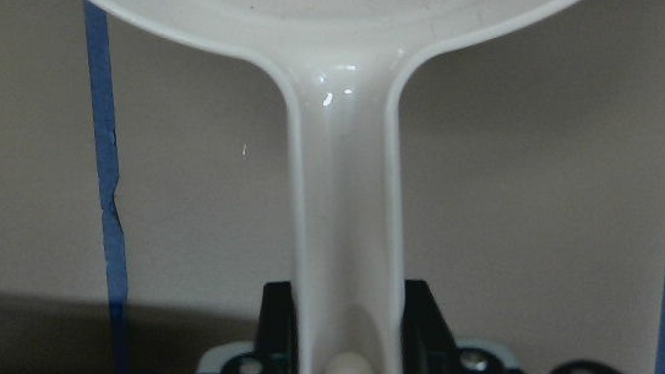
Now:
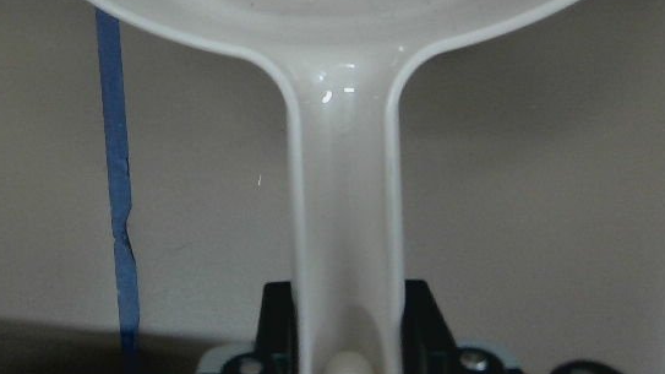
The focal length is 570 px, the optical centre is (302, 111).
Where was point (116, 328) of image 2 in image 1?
[105, 299]
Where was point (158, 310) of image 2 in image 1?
[147, 282]
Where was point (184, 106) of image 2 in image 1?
[170, 78]
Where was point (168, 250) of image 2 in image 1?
[155, 222]
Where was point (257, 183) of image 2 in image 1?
[242, 154]
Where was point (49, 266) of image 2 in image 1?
[39, 239]
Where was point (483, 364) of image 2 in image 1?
on the gripper
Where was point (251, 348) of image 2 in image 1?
on the gripper
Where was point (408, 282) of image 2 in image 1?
on the gripper
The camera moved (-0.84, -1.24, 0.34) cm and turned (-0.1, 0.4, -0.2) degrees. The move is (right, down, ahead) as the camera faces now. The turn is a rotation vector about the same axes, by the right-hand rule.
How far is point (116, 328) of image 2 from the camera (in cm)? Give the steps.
Match in image 1: (105, 299)
Lens distortion: small
Without the rotation = (105, 299) rotated by (0.1, -0.4, 0.2) degrees = (100, 298)
Parallax in y = 298 - 328 = -30 px
Pixels from centre = 298 - 111 = 187 px
Depth = (focal length * move down - pixels from centre * move ahead) / parallax = (570 * (-1.24) - 187 * 0.34) / (-30) = (-706.8 - 63.58) / (-30) = -770.38 / (-30) = 25.7 cm
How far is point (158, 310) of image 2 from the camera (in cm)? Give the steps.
Match in image 1: (147, 282)
Lens distortion: small
Without the rotation = (147, 282) rotated by (0.1, -0.4, 0.2) degrees = (142, 281)
Parallax in y = 281 - 310 = -29 px
Pixels from centre = 281 - 111 = 170 px
Depth = (focal length * move down - pixels from centre * move ahead) / parallax = (570 * (-1.24) - 170 * 0.34) / (-29) = (-706.8 - 57.8) / (-29) = -764.6 / (-29) = 26.4 cm
